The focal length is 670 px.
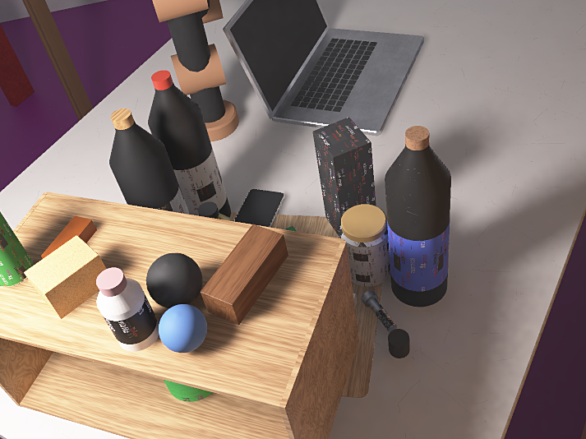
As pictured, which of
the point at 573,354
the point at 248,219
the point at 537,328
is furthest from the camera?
the point at 573,354

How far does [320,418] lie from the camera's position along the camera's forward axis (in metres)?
0.85

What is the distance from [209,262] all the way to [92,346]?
0.17 metres

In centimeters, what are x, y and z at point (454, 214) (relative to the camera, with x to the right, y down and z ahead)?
(28.0, -0.8, 115.4)

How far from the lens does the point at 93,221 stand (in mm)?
937

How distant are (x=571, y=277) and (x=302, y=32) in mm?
1131

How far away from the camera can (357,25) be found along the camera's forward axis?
1.62 meters

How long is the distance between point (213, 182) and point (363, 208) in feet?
0.91

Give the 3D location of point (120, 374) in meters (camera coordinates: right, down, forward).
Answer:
(-0.263, 0.236, 1.017)

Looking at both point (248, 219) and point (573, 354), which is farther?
point (573, 354)

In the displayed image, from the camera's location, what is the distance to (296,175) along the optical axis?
1281 mm

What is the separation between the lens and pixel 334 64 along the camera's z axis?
149.7cm

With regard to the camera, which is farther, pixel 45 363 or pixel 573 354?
pixel 573 354

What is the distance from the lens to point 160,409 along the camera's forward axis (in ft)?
3.17

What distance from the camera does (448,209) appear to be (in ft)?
2.98

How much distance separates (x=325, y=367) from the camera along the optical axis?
838 millimetres

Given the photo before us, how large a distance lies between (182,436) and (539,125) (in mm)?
865
